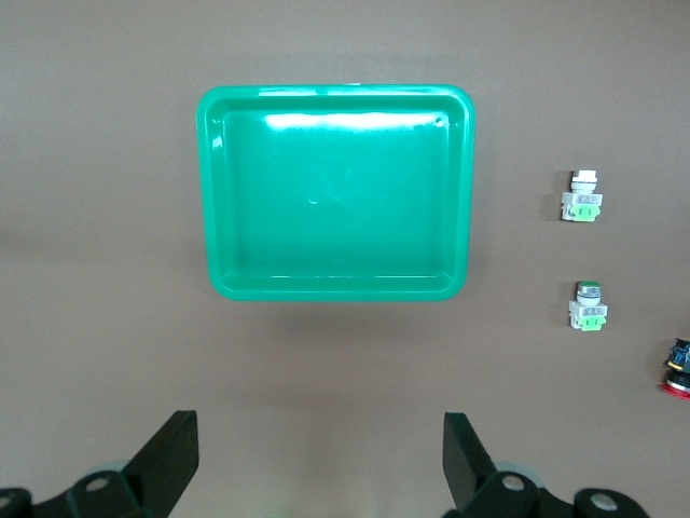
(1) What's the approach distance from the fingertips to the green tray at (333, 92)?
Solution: 34.7 centimetres
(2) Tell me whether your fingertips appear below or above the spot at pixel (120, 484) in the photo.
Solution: above
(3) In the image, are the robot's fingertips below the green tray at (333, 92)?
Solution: yes
